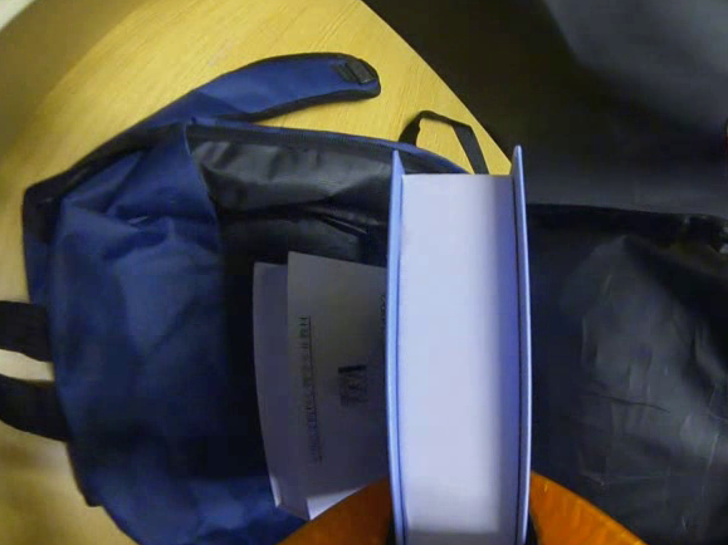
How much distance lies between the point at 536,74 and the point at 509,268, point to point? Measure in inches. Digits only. 17.0
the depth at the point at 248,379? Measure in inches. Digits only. 8.4
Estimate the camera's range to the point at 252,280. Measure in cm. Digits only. 22.2
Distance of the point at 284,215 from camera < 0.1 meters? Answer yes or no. No
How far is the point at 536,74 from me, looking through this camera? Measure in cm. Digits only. 39.7
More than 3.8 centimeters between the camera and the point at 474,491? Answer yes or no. Yes
